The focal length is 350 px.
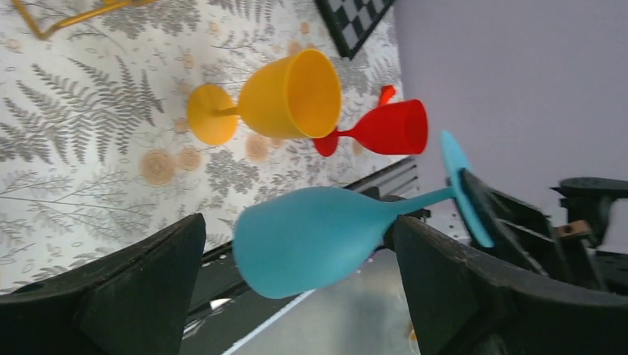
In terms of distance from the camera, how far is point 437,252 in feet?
0.337

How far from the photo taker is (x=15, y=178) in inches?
11.08

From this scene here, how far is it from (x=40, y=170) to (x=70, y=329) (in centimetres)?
30.5

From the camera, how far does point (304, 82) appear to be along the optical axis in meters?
0.368

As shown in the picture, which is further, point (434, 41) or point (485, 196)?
point (434, 41)

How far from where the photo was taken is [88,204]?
324mm

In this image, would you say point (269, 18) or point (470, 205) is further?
point (269, 18)

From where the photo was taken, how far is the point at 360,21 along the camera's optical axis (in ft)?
2.169

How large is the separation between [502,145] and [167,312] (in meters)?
0.811

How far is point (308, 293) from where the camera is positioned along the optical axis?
1.862 ft

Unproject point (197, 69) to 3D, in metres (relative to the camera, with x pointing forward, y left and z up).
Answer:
(0.415, 0.140, 0.131)

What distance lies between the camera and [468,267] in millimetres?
87

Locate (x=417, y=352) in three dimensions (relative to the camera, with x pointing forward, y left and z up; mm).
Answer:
(901, -269, -453)

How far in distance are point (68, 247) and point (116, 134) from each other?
0.379ft

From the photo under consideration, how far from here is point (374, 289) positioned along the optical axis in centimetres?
73.0

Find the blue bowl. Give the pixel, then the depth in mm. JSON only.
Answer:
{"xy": [316, 239], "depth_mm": 235}

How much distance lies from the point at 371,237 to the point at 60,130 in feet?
0.949

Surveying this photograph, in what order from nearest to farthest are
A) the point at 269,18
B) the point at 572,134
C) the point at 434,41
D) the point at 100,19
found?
the point at 100,19 < the point at 269,18 < the point at 572,134 < the point at 434,41
